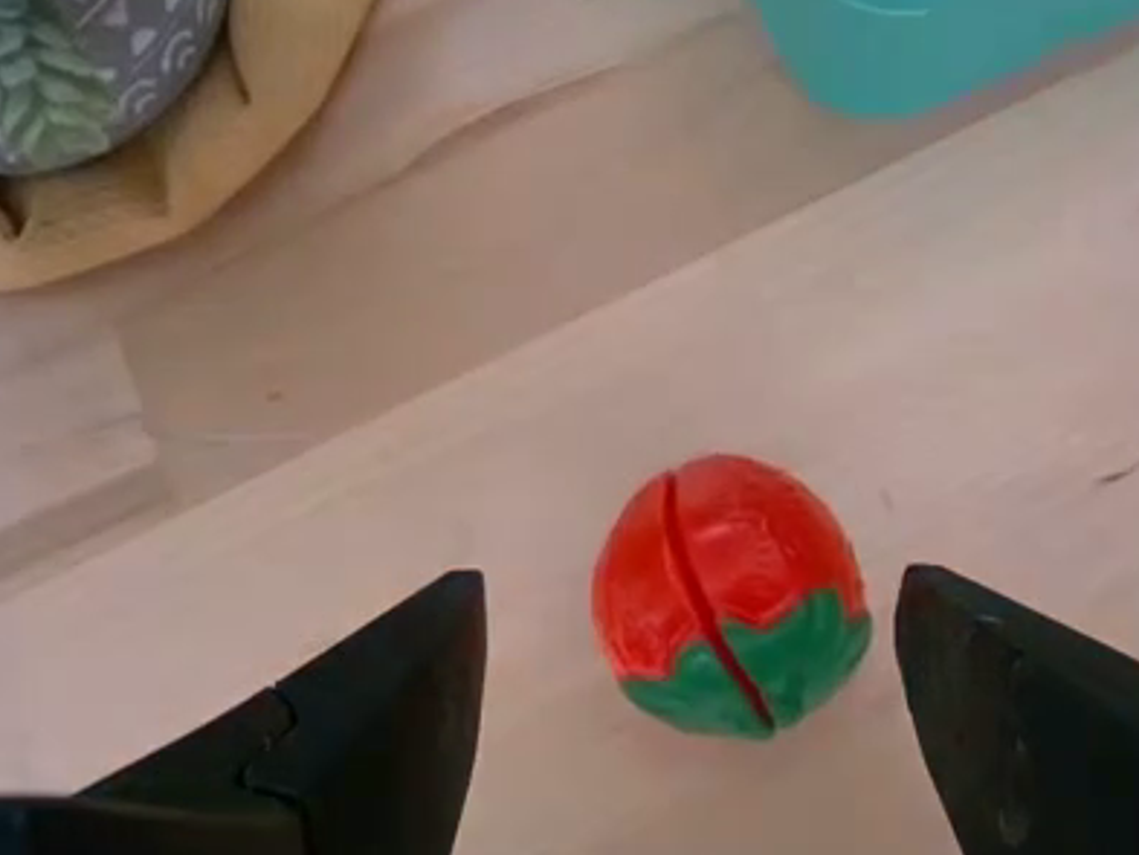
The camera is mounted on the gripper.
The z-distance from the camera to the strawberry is 14 centimetres.
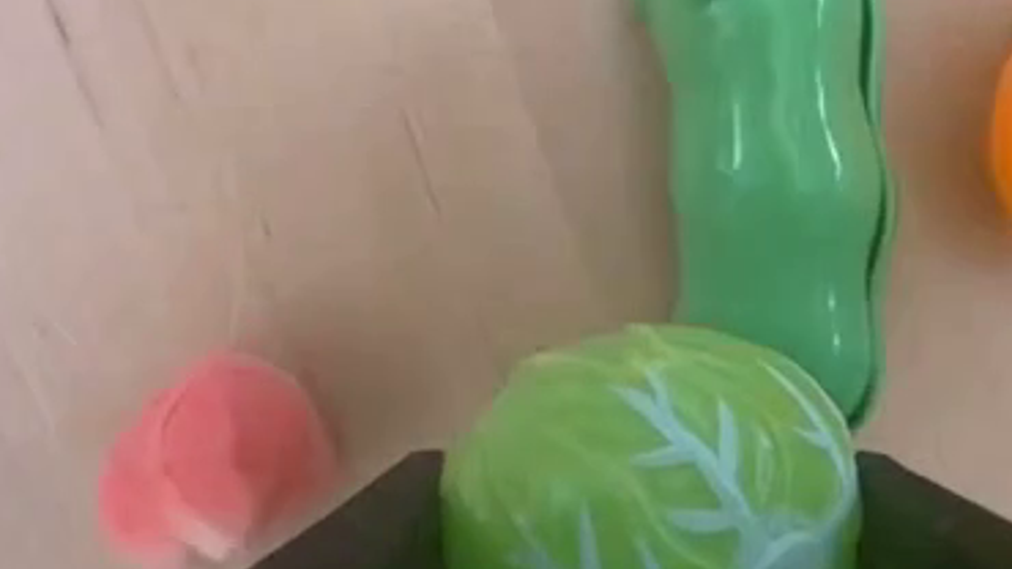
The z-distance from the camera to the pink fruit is 12 centimetres.
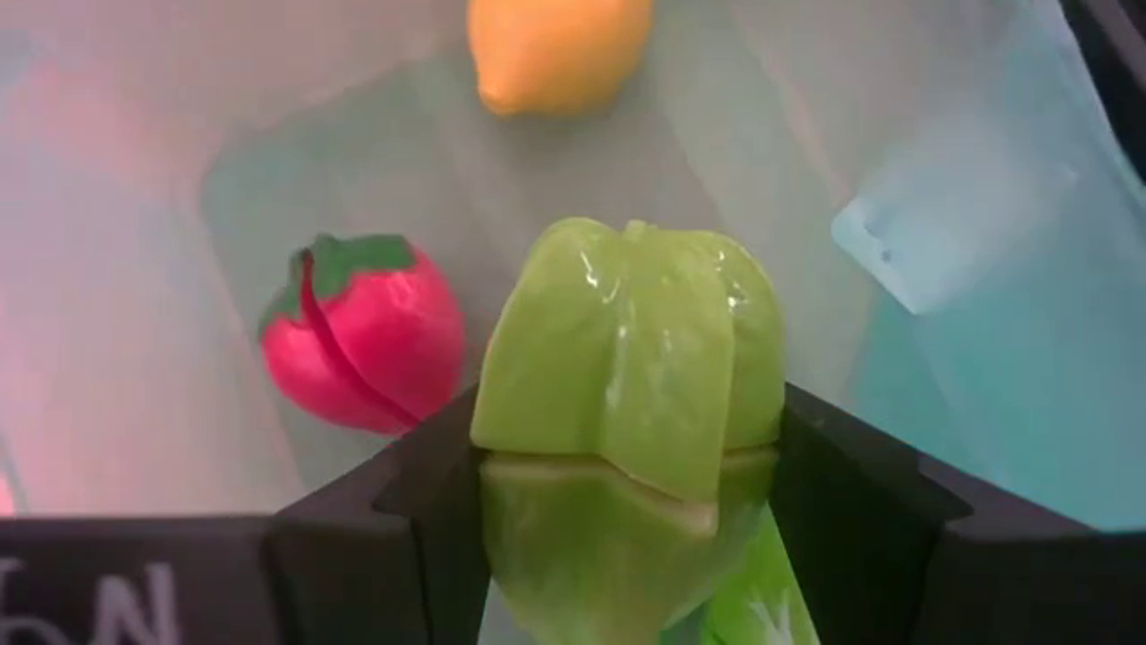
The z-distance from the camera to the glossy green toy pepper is 8 centimetres.
